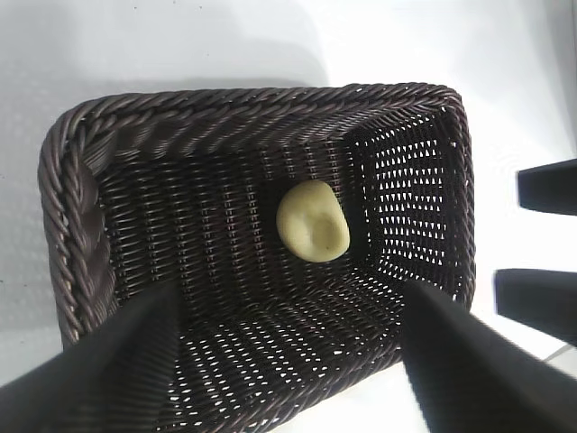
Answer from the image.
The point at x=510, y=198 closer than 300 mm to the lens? no
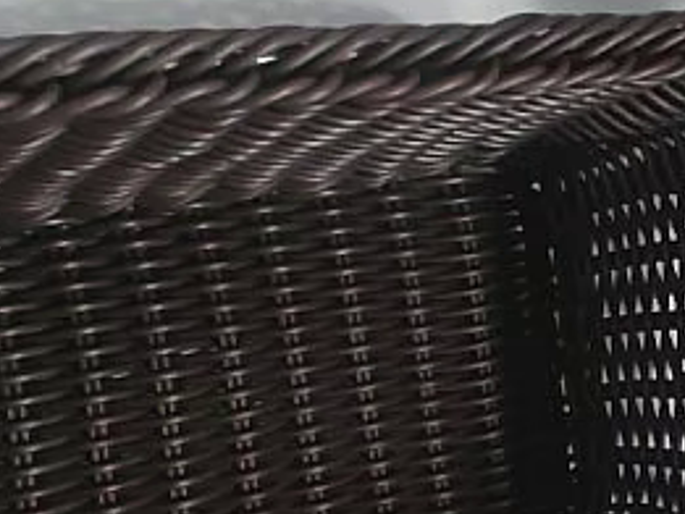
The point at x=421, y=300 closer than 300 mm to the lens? no
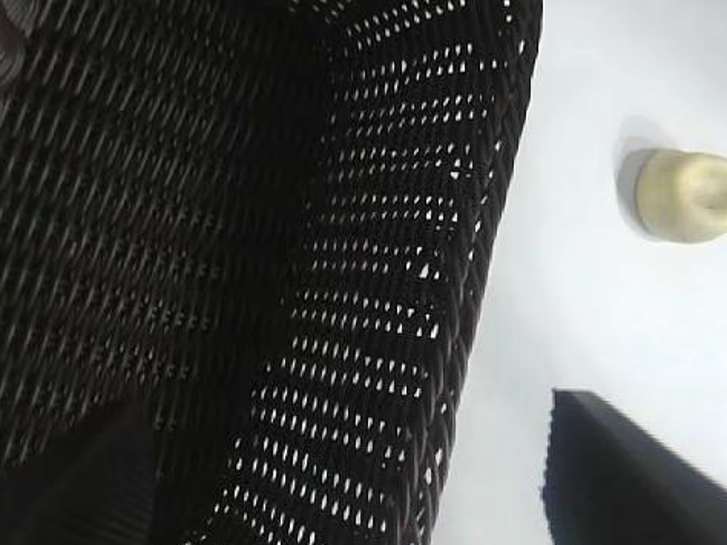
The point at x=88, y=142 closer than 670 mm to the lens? yes
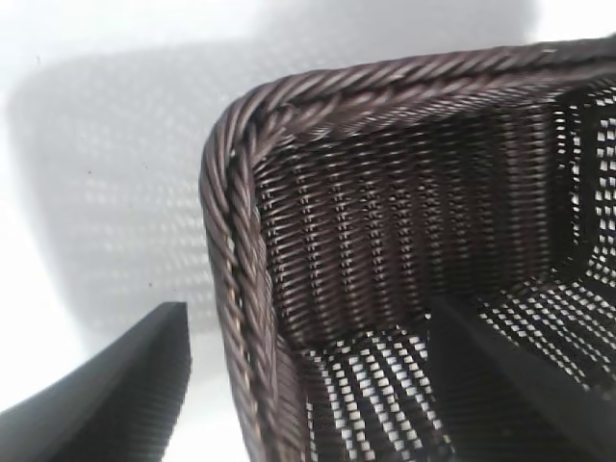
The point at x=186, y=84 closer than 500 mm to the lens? yes
